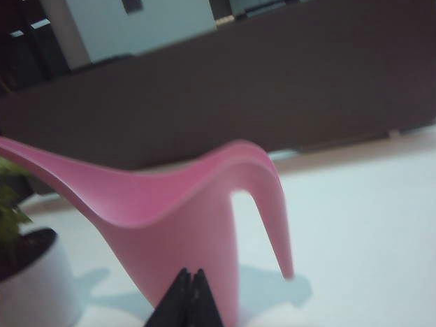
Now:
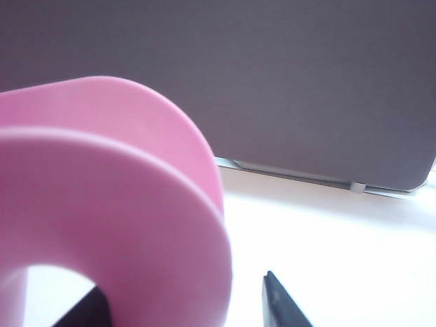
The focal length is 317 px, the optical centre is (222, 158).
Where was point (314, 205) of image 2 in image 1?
[361, 159]
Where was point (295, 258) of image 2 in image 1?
[349, 193]
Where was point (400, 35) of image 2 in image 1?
[376, 26]
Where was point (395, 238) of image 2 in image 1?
[423, 161]
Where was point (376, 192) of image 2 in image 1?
[410, 133]
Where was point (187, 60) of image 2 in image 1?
[244, 97]
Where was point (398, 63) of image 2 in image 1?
[384, 43]
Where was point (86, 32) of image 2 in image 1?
[180, 105]
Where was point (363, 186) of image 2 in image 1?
[397, 131]
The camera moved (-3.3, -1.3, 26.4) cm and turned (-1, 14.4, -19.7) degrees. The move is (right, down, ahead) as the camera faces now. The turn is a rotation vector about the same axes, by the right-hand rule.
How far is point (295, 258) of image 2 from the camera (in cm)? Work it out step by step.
Same point in image 1: (349, 193)
Lens distortion: small
Corrected for the turn = (349, 193) rotated by (1, -14.4, 19.7) degrees = (248, 211)
Parallax in x = 248 - 295 = -47 px
Pixels from centre = 248 - 222 = 26 px
Depth = (focal length * move right - pixels from centre * move ahead) / parallax = (317 * (-3.3) - 26 * 26.4) / (-47) = (-1046.1 - 686.4) / (-47) = -1732.5 / (-47) = 36.9 cm
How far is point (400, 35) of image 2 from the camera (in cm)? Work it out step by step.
Same point in image 1: (376, 26)
Lens distortion: small
Corrected for the turn = (376, 26) rotated by (1, -14.4, 19.7) degrees = (320, 74)
Parallax in x = 320 - 400 = -80 px
Pixels from centre = 320 - 222 = 98 px
Depth = (focal length * move right - pixels from centre * move ahead) / parallax = (317 * (-3.3) - 98 * 26.4) / (-80) = (-1046.1 - 2587.2) / (-80) = -3633.3 / (-80) = 45.4 cm
